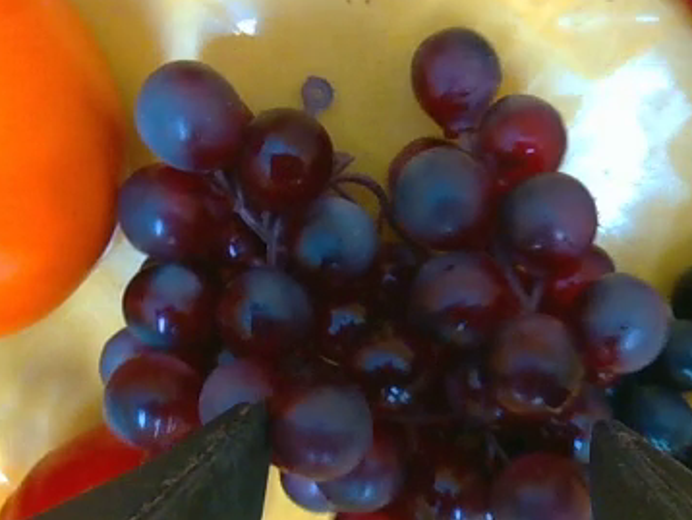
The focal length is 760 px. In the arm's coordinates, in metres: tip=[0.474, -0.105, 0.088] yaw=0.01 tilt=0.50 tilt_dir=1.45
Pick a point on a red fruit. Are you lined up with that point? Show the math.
Red fruit: at (91, 461)
Where the gripper would land: (424, 398)
Gap right in the picture ~ -0.085 m
Gap up in the picture ~ -0.033 m
Picture right, in the arm's axes = (cos(yaw), sin(yaw)) = (cos(0.01), sin(0.01)) = (1.000, 0.010)
Picture up, in the arm's axes = (-sin(yaw), cos(yaw)) = (-0.010, 1.000)
Move = gap right * picture right + gap up * picture up = -0.085 * (1.000, 0.010) + (-0.033) * (-0.010, 1.000) = (-0.085, -0.034) m
Goal = tip + move = (0.474, -0.105) + (-0.085, -0.034) = (0.389, -0.139) m
Length of the move = sqrt((-0.085)**2 + (-0.034)**2) = 0.092 m
Lined up (within 0.02 m)? 0.092 >= 0.02, so no
